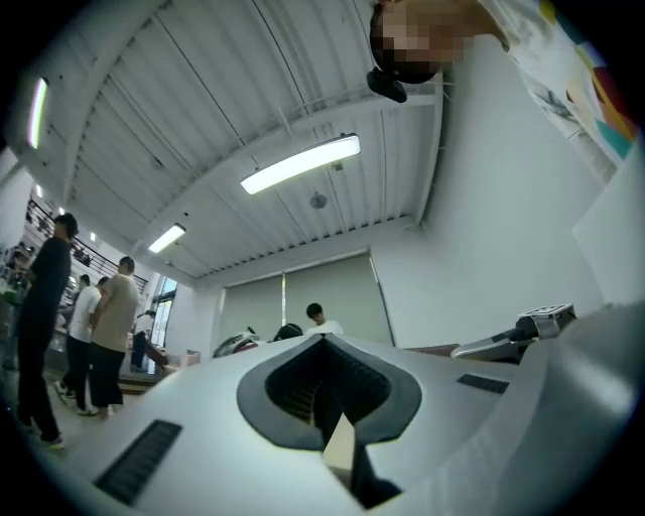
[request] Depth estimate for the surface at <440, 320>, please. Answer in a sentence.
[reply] Measured from the camera, the surface at <440, 320> is 5.8 feet away.
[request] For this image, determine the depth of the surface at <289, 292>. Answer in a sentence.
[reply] In this image, the depth of the surface at <289, 292> is roughly 9.7 feet.
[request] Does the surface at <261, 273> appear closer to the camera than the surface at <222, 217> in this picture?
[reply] No.
